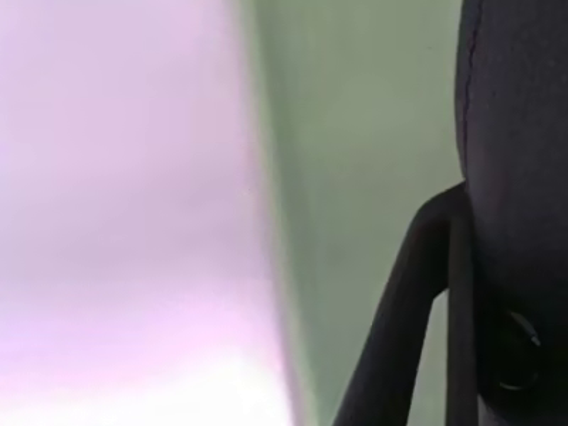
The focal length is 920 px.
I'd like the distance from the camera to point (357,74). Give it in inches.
8.2

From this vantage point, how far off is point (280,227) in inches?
8.6

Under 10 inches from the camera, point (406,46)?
Yep.

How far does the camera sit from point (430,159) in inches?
8.1

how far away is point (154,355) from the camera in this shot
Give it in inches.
9.0

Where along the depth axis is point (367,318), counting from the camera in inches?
8.4

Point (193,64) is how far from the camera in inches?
8.6

